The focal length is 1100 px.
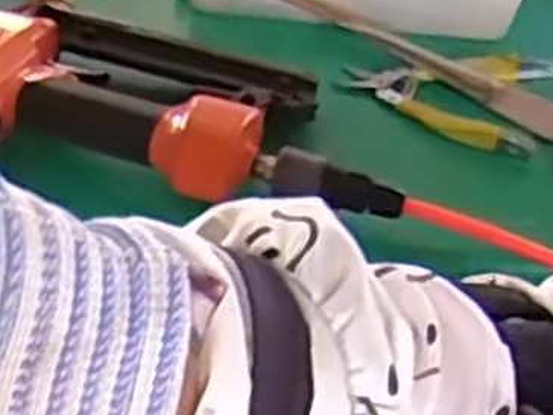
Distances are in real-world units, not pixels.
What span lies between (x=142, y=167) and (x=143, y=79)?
9.9 cm

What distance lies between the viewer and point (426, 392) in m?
0.228

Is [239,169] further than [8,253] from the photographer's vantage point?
Yes

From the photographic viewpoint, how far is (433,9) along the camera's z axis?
31.08 inches

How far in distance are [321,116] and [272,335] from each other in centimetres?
52.9

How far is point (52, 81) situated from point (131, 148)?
0.204 ft

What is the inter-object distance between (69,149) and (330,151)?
16.0 cm

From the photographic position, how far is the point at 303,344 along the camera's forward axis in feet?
0.668

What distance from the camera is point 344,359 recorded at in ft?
0.680

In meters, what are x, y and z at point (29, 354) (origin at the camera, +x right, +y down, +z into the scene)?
(-0.036, 0.022, 0.157)

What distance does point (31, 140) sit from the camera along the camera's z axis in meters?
0.644

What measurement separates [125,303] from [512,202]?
498mm

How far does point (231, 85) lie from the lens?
2.318 feet

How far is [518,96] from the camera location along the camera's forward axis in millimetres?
726

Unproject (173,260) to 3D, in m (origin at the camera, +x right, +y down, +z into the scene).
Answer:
(-0.017, 0.009, 0.179)

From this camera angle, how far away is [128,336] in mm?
171

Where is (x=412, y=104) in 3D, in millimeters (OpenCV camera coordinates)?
(88, -67, 727)

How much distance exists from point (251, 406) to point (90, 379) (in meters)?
0.034

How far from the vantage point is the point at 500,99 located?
0.726 m
